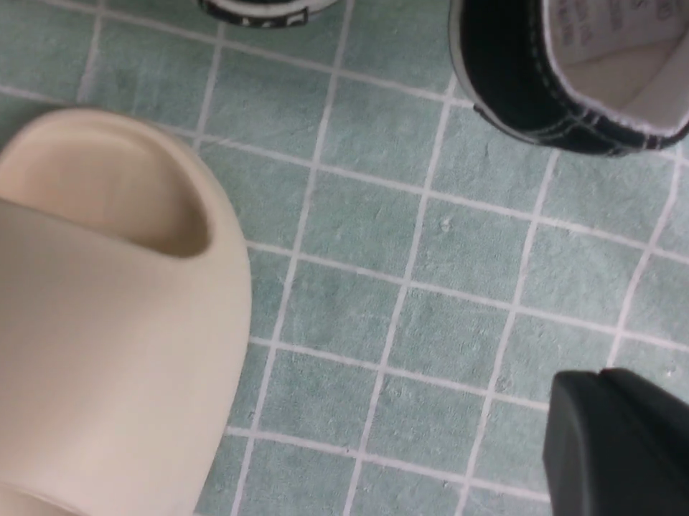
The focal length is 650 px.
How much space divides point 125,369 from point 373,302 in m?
0.11

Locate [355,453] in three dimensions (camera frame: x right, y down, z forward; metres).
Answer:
(0.005, 0.085, 0.283)

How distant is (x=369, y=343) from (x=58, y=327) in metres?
0.13

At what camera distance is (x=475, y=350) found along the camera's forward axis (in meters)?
0.28

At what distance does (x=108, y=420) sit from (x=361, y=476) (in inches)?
4.81

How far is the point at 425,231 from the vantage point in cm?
27.5

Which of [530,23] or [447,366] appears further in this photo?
[447,366]

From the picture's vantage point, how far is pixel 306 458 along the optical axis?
11.07 inches

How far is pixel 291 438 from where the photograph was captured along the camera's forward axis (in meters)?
0.28

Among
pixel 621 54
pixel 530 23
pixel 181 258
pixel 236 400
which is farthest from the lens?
pixel 236 400

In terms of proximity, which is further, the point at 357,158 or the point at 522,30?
the point at 357,158

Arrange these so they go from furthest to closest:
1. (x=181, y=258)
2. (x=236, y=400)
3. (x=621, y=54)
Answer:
1. (x=236, y=400)
2. (x=181, y=258)
3. (x=621, y=54)

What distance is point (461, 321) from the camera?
0.918 feet

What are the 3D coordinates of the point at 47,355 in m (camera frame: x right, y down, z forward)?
(-0.093, 0.030, 0.200)

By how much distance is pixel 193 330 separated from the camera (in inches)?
9.02

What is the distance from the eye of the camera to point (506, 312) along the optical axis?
0.28 meters

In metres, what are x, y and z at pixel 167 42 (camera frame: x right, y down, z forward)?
(-0.070, -0.086, 0.258)

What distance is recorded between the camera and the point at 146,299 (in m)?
0.22

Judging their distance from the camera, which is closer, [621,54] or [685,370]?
[621,54]

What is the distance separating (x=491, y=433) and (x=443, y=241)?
0.09 m

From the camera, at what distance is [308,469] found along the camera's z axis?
0.925 ft

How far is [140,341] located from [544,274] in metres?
0.17

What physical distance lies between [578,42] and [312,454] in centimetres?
19.2
